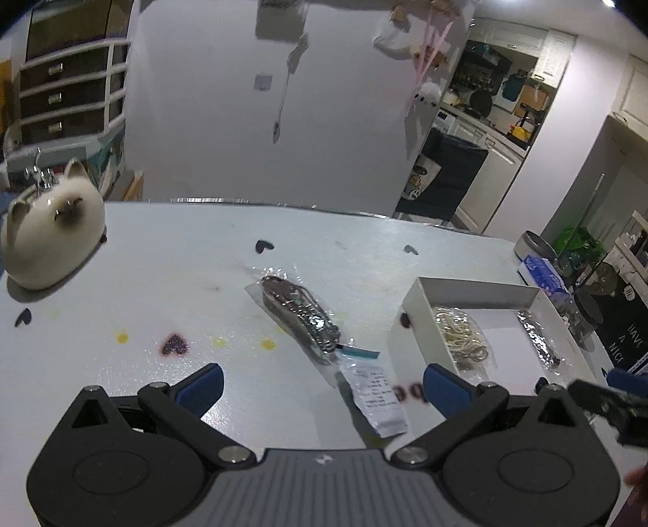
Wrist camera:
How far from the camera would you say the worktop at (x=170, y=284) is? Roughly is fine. 34 cm
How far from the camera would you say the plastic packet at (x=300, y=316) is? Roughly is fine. 33 cm
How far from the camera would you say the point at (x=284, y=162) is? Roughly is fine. 106 cm
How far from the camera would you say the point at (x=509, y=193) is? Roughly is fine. 178 cm
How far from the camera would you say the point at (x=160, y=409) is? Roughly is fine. 8 cm
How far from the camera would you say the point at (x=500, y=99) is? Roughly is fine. 211 cm
